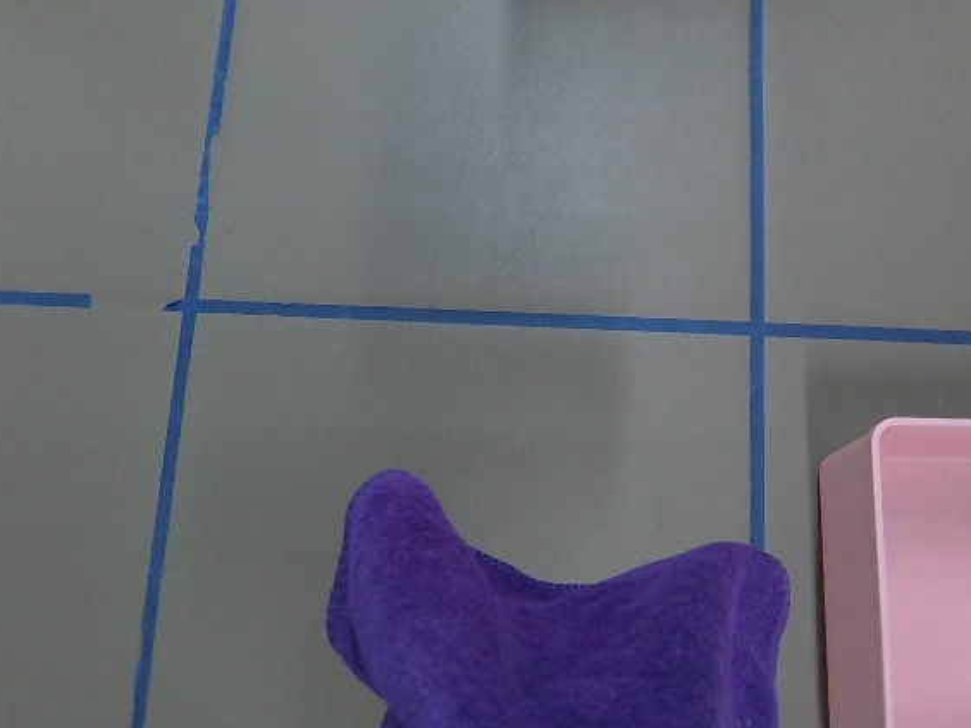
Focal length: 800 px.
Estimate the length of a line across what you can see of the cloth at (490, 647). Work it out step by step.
Physical size: about 10.4 cm
Edge pixels: (336, 647), (777, 647)
Size in pixels = 777 - 336 = 441 px
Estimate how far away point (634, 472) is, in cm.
54.1
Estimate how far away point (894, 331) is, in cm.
55.6
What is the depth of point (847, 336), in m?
0.56
